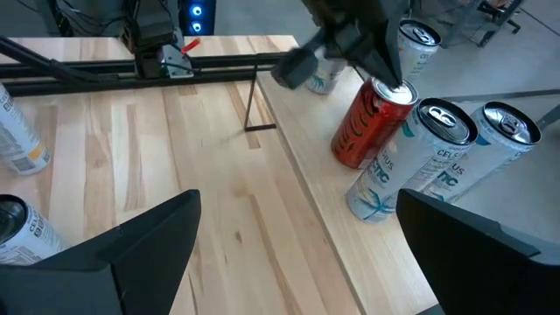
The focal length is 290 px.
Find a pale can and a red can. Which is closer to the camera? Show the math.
Pale can: at (434, 136), depth ≈ 22.7 cm
Red can: at (381, 105), depth ≈ 30.3 cm
Depths: 22.7 < 30.3
Answer: pale can
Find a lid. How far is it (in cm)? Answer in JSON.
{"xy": [401, 95], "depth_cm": 30.5}
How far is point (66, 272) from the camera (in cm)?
4.7
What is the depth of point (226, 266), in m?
0.422
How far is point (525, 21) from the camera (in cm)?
380.3
